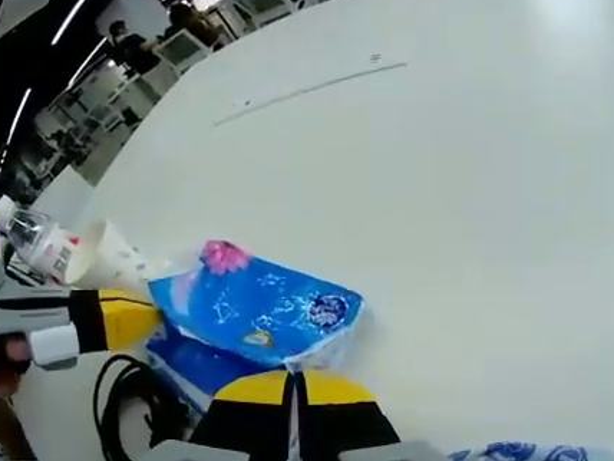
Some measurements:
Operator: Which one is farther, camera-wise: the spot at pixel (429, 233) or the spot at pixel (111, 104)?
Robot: the spot at pixel (111, 104)
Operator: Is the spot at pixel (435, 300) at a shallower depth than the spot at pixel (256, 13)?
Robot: yes
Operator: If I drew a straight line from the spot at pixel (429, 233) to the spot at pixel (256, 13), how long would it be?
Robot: 277.7 cm
